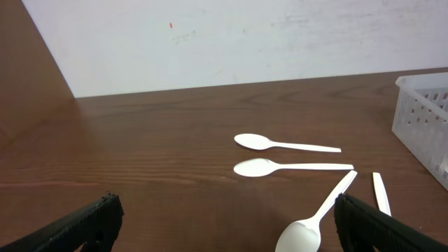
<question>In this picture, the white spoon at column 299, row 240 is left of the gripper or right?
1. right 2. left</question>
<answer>1</answer>
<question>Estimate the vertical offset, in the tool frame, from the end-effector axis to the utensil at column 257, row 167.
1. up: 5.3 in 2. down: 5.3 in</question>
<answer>2</answer>
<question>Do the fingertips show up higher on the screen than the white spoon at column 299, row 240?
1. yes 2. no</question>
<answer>1</answer>
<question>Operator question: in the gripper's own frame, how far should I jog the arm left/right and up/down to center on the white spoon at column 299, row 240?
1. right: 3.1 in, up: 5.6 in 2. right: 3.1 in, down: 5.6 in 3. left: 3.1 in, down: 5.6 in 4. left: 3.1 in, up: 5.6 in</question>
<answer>2</answer>
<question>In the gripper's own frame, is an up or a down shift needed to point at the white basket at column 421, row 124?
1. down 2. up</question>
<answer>1</answer>
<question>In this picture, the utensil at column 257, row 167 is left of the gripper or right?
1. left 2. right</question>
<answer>2</answer>
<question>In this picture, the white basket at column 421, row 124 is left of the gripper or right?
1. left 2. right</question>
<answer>2</answer>
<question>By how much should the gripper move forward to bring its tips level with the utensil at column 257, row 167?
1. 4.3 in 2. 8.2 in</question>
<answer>2</answer>
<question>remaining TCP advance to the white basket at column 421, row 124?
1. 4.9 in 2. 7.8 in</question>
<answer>2</answer>
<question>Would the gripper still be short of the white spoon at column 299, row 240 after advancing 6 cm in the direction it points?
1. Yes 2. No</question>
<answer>1</answer>
